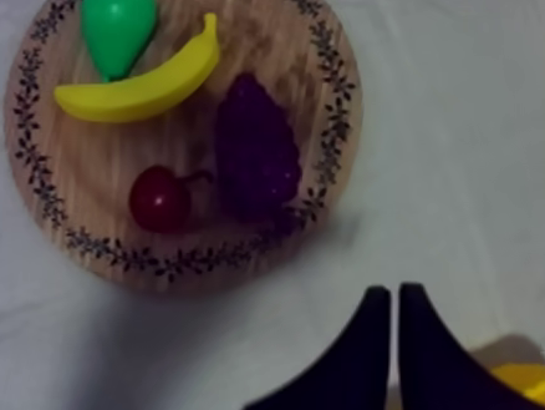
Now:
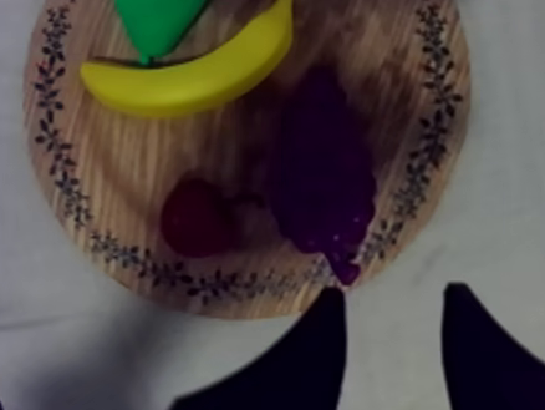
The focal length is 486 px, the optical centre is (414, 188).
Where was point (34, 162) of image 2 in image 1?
[14, 175]
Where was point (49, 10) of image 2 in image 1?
[24, 51]
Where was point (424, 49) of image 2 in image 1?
[319, 53]
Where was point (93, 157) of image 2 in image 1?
[67, 165]
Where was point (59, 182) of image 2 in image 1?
[37, 189]
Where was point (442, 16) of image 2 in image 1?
[329, 28]
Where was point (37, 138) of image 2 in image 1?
[17, 154]
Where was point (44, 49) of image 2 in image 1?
[21, 81]
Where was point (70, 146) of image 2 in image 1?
[46, 158]
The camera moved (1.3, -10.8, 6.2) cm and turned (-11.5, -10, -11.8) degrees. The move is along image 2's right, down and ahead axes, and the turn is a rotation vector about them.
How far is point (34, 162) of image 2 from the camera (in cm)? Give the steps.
Same point in image 1: (14, 175)
Lens distortion: too large to triangulate
Depth ~ 24.7 cm
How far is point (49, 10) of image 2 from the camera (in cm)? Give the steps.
Same point in image 1: (24, 51)
Lens distortion: too large to triangulate
Depth ~ 23.4 cm
